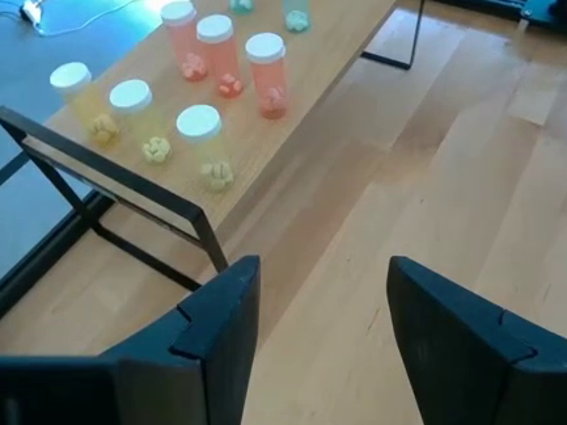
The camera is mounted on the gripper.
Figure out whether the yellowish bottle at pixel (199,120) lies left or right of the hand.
left
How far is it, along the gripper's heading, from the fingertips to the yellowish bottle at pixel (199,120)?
6.9 inches
